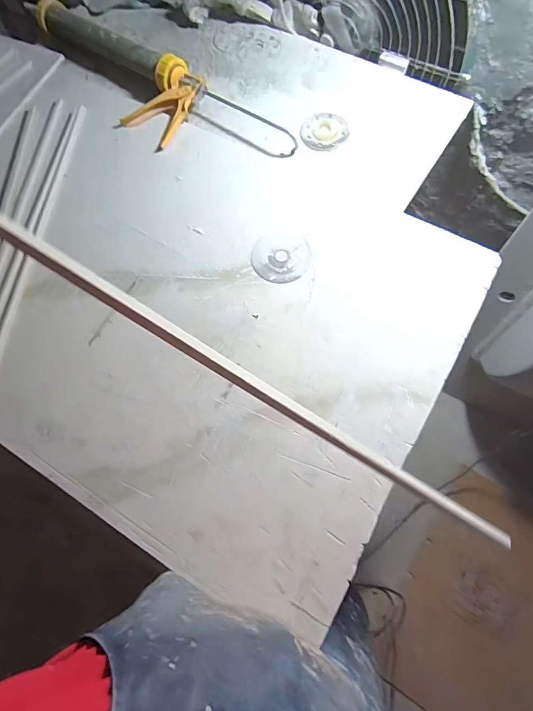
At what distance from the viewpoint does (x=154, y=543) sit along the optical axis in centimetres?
51.1

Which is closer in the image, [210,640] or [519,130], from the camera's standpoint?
[210,640]

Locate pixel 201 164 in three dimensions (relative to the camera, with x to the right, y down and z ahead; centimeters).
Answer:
(-11.7, -34.5, 69.8)

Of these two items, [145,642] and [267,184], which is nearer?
[145,642]

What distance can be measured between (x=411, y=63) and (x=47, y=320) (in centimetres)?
82.0

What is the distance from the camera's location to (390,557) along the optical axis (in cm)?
127.5

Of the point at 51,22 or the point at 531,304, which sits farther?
the point at 531,304

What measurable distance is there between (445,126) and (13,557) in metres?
1.234

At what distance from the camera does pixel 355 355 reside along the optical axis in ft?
1.937

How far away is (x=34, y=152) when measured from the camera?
2.385ft

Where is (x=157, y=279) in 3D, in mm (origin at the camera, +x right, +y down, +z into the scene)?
(-175, -122, 629)

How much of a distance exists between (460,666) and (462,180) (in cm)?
133.7

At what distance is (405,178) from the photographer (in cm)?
67.3

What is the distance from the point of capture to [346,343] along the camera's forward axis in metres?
0.595

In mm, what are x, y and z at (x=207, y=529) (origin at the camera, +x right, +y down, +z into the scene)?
(-77, 226, 522)

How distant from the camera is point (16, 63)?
0.767 metres

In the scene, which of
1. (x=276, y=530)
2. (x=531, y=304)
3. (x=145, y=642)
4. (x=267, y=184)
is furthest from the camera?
(x=531, y=304)

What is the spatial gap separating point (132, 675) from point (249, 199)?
63.5 centimetres

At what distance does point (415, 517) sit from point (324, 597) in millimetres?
937

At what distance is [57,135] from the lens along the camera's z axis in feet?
2.421

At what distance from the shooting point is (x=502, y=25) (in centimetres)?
61.8

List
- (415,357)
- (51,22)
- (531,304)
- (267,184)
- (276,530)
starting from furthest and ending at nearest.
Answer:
(531,304)
(51,22)
(267,184)
(415,357)
(276,530)

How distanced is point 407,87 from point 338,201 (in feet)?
1.011
